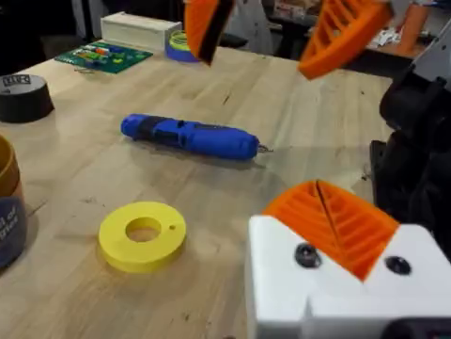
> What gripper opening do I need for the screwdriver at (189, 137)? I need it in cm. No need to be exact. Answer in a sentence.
Edge to edge, the screwdriver at (189, 137) spans 4 cm.
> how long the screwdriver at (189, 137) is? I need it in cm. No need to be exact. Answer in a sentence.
A ruler laid along the screwdriver at (189, 137) would read about 21 cm.
